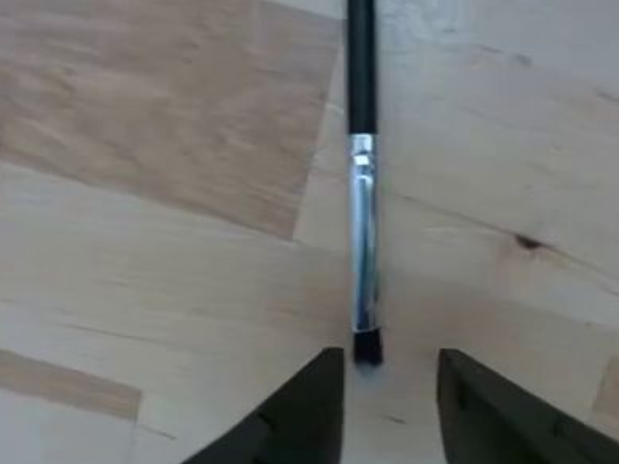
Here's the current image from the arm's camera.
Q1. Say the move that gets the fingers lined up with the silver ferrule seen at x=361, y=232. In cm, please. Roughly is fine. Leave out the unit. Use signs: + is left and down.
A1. 1, -3

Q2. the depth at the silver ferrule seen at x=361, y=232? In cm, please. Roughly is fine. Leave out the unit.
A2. 11

